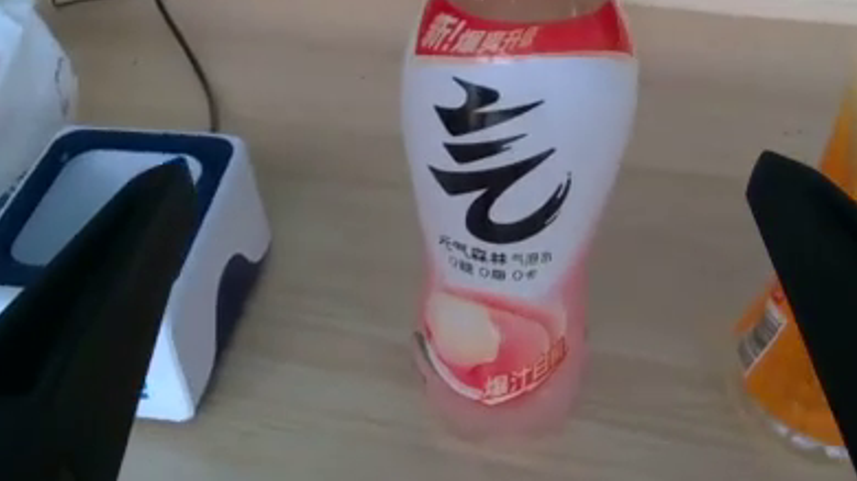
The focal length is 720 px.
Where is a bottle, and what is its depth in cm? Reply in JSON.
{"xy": [521, 62], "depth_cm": 16.1}
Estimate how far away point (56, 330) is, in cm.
8.2
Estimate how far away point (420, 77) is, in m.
0.174
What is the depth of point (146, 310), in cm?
9.8
